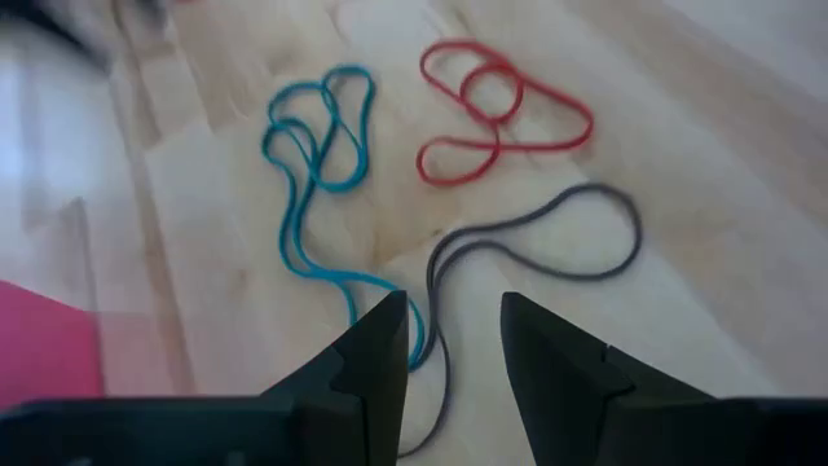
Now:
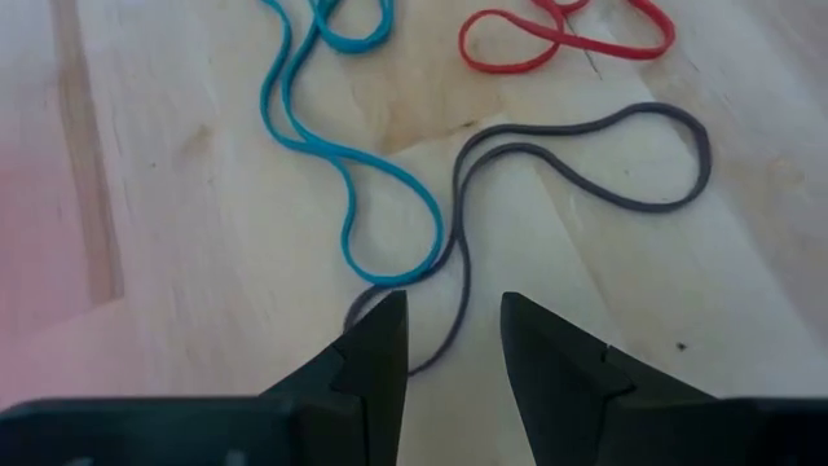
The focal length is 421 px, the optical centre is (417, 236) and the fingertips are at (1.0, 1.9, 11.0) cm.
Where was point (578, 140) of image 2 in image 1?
[527, 228]
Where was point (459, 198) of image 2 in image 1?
[434, 298]
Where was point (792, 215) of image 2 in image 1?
[724, 263]
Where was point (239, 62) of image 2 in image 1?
[262, 216]
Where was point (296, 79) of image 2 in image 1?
[303, 221]
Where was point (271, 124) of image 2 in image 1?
[288, 261]
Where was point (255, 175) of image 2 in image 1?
[281, 304]
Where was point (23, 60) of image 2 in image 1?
[123, 243]
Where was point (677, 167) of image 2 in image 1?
[614, 236]
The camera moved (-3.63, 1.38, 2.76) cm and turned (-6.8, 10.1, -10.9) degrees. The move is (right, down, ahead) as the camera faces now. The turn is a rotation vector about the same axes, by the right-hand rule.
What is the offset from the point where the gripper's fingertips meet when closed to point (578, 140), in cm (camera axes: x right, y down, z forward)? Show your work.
Match in image 1: (527, 228)
Lens distortion: small
With the camera's turn undone = (527, 228) rotated by (6.8, -10.1, 10.9) degrees = (455, 192)
Shift in x = 455 - 578 = -123 px
Pixels from centre = 455 - 417 = 38 px
Depth = (focal length * move right - pixels from centre * move ahead) / shift = (421 * (-3.63) - 38 * 2.76) / (-123) = (-1528.23 - 104.88) / (-123) = -1633.11 / (-123) = 13.3 cm
Right of the camera = (x - centre x) * depth / focal length = (578 - 417) * 13.3 / 421 = 5.1 cm
Down from the camera = (y - centre y) * depth / focal length = (140 - 236) * 13.3 / 421 = -3.0 cm
Offset = (right, down, depth) - fingertips = (5.1, -3.0, 13.3) - (1.0, 1.9, 11.0) = (4.1, -4.9, 2.3) cm
Between the fingers? no
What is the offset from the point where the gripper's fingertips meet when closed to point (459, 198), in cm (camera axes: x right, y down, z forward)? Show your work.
Match in image 1: (434, 298)
Lens distortion: small
With the camera's turn undone = (434, 298) rotated by (6.8, -10.1, 10.9) degrees = (353, 243)
Shift in x = 353 - 459 = -106 px
Pixels from centre = 353 - 417 = -64 px
Depth = (focal length * move right - pixels from centre * move ahead) / shift = (421 * (-3.63) - (-64) * 2.76) / (-106) = (-1528.23 - (-176.64)) / (-106) = -1351.59 / (-106) = 12.8 cm
Right of the camera = (x - centre x) * depth / focal length = (459 - 417) * 12.8 / 421 = 1.3 cm
Down from the camera = (y - centre y) * depth / focal length = (198 - 236) * 12.8 / 421 = -1.2 cm
Offset = (right, down, depth) - fingertips = (1.3, -1.2, 12.8) - (1.0, 1.9, 11.0) = (0.3, -3.1, 1.8) cm
Between the fingers? no
